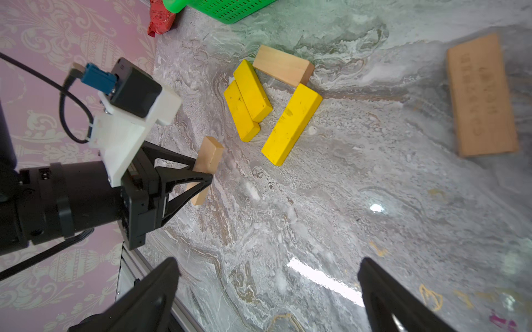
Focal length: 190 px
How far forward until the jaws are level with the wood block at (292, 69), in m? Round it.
Still 0.18 meters.

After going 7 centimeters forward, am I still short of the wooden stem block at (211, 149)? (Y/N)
Y

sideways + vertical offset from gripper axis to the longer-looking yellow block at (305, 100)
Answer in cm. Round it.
Go 4 centimeters to the right and 5 centimeters up.

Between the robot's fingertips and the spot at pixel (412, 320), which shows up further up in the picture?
In the picture, the robot's fingertips appear further up.

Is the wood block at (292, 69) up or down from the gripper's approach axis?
To aim directly at the wood block at (292, 69), the end effector must shift, in its own frame, up.

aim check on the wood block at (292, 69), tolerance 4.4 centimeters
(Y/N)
N

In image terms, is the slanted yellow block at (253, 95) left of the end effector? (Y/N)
Y

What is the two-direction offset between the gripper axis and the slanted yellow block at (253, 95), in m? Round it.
In the tool frame, pointing the fingers straight at the slanted yellow block at (253, 95) calls for a shift of 0.02 meters to the left and 0.05 meters up.

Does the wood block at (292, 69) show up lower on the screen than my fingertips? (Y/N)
N.

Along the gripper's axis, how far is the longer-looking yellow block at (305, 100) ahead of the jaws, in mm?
152 millimeters.

